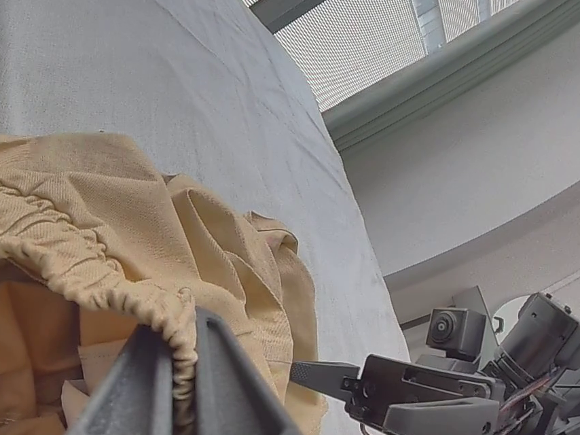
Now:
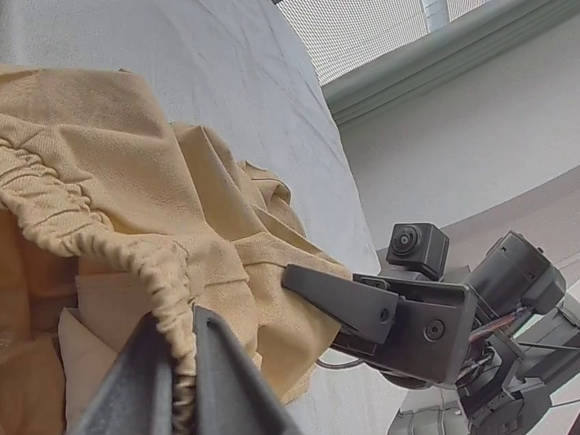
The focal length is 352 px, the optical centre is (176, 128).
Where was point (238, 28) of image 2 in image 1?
[237, 64]
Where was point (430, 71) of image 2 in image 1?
[431, 92]
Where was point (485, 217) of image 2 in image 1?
[494, 235]
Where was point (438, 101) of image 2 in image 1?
[440, 122]
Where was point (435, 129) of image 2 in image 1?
[438, 150]
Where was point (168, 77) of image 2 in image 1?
[169, 124]
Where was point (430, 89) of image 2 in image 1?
[432, 110]
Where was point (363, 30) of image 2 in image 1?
[361, 55]
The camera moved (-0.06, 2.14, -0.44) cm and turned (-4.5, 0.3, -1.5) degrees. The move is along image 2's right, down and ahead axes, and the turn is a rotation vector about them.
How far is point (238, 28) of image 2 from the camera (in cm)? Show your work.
In image 1: (237, 64)
Lens distortion: small
Corrected for the turn = (237, 64) rotated by (4.5, -0.3, 1.5) degrees = (238, 37)
Parallax in y = 37 - 28 = 9 px, too small to triangulate
Depth by eye ≈ 70.7 cm
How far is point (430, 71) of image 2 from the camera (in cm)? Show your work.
In image 1: (431, 92)
Lens distortion: too large to triangulate
Depth by eye ≈ 168.0 cm
